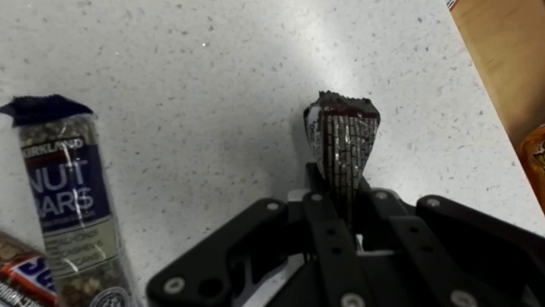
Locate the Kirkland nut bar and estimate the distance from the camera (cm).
77,183, 15.9 cm
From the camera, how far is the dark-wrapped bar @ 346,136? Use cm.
13.9 cm
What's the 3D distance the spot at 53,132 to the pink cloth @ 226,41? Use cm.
Not in this picture
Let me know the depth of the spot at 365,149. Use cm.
14.1 cm
